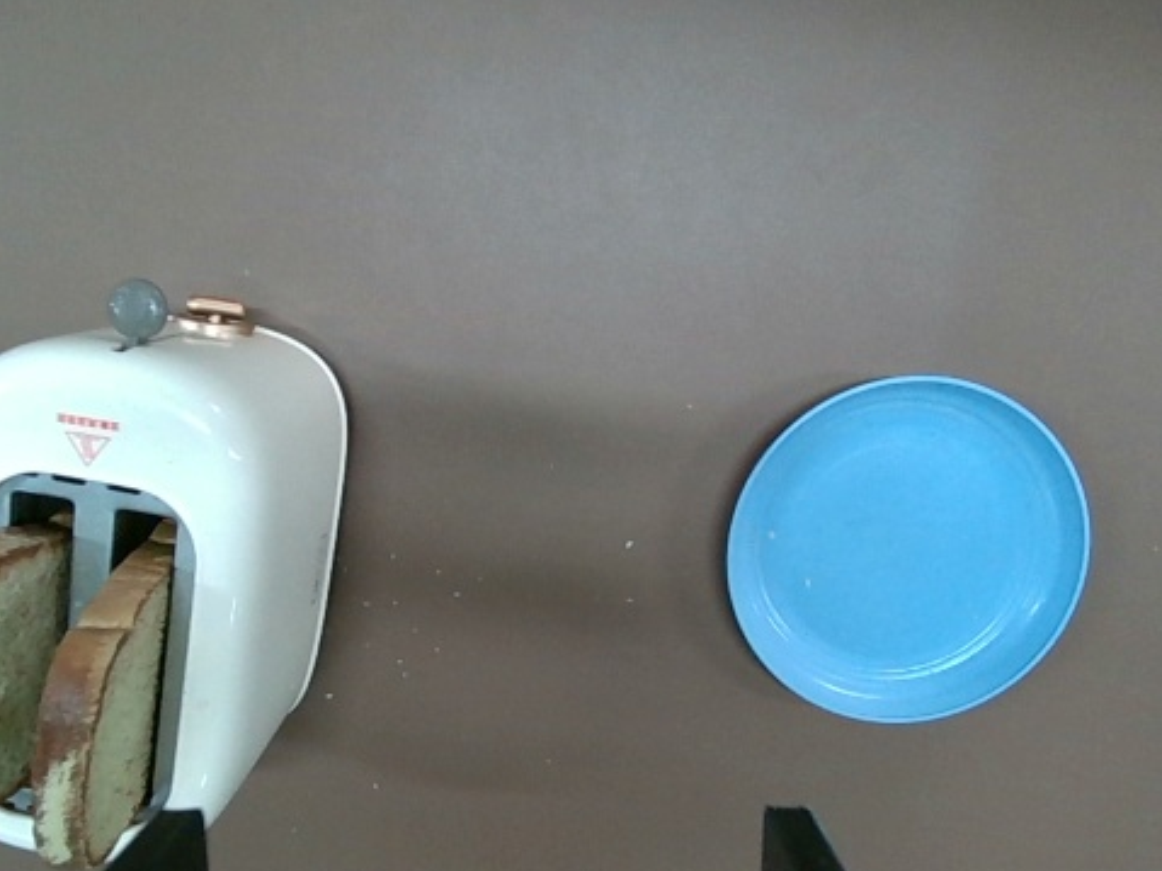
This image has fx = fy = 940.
Would you mind estimating how wide the blue plate @ (910, 532) is?
Answer: 197 millimeters
Give me the range from the camera to the toaster @ (192, 418).
Answer: 360 millimeters
